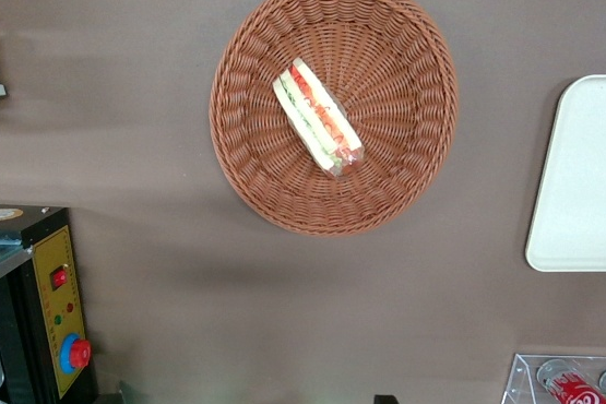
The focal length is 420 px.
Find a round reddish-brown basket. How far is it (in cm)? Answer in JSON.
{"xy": [379, 52], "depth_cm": 51.5}
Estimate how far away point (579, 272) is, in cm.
63.6
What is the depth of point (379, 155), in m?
0.560
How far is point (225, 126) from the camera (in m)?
0.519
